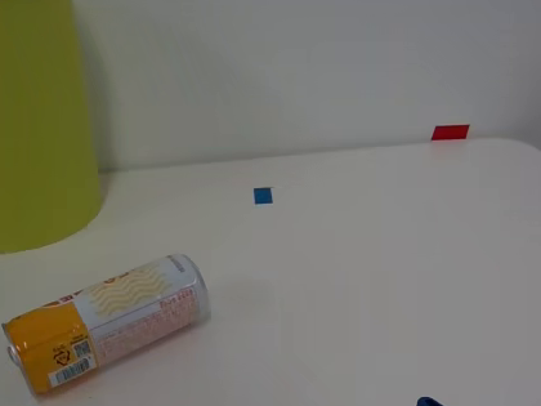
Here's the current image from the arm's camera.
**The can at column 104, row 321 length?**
13.2 centimeters

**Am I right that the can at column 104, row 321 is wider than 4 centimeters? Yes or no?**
yes

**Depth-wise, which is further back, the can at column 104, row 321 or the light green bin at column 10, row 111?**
the light green bin

